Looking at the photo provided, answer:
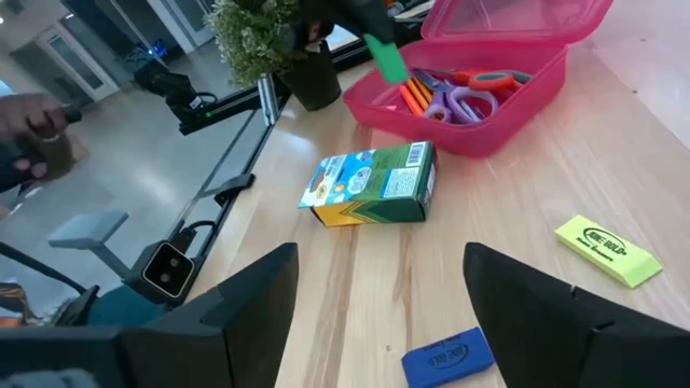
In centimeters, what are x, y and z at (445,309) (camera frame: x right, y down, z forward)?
(6.3, 7.2, 21.8)

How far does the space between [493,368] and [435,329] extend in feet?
0.127

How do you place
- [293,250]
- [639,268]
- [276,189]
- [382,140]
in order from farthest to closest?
[276,189] → [382,140] → [639,268] → [293,250]

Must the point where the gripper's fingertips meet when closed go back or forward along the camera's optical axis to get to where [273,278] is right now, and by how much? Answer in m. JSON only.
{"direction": "back", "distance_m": 0.029}

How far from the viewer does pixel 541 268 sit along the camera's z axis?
0.210 m

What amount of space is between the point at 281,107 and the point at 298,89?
0.109 m

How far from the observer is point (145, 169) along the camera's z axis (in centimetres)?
329.3

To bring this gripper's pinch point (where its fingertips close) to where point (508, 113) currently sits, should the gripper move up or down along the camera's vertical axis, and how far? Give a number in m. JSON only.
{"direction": "up", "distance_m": 0.083}

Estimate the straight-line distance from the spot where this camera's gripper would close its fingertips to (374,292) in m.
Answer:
0.152

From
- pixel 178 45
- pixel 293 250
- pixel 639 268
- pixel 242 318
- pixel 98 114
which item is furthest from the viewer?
pixel 98 114

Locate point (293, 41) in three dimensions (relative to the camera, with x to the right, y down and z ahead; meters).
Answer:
(-0.052, -0.153, 0.347)

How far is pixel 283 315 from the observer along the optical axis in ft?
0.290

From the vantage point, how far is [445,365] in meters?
0.189

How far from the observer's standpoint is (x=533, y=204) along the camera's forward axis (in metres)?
0.246

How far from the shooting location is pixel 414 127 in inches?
13.37

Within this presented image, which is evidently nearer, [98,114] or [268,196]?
[268,196]

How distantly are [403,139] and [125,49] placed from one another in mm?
546

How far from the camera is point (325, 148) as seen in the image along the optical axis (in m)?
0.441

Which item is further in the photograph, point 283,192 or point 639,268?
point 283,192

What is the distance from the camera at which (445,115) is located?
1.089 feet

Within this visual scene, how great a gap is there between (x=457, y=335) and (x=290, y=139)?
377mm

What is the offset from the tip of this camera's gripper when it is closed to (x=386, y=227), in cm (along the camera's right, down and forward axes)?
(2.4, 1.0, 18.4)

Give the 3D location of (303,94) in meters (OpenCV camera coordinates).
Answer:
(-0.063, -0.150, 0.522)

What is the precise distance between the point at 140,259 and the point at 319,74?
329 millimetres

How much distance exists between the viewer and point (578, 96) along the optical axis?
0.998ft

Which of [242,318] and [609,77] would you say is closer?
[242,318]

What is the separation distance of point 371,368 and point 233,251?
0.683 ft
